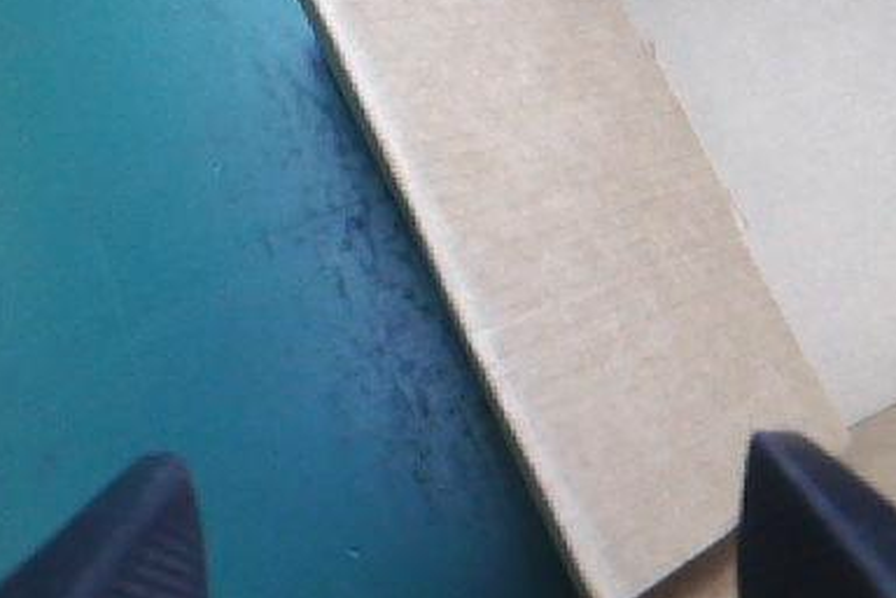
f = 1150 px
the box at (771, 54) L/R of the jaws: right
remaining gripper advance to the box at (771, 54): 9 in
